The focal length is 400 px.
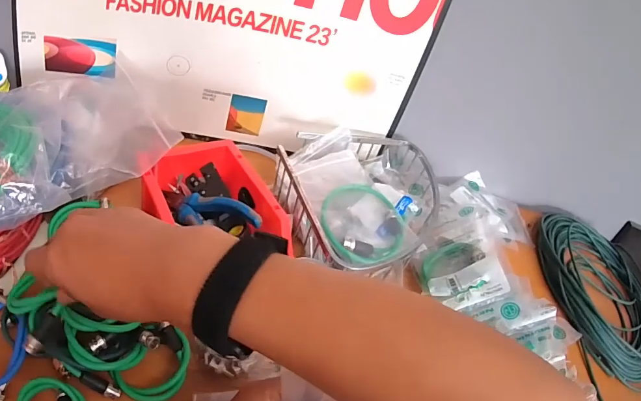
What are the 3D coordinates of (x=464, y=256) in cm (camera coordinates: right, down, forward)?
(19.0, 7.1, 50.1)

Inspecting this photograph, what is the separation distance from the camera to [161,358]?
33.0cm

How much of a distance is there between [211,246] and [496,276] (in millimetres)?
374

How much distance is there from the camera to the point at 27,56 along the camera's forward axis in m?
0.440

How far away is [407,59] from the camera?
53.3cm

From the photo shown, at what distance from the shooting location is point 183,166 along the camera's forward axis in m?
0.458

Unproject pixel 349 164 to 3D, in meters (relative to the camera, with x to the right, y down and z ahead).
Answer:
(0.041, -0.051, 0.562)

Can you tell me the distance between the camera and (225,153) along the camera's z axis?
47.3 centimetres

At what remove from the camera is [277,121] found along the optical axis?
0.584 m

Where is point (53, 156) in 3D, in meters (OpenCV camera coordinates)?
(-0.264, -0.047, 0.335)

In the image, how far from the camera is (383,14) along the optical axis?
1.580 ft

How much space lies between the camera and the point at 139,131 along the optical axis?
489mm

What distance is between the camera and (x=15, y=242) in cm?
31.7

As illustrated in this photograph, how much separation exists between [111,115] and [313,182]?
28.4 centimetres

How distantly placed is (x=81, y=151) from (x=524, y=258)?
711mm
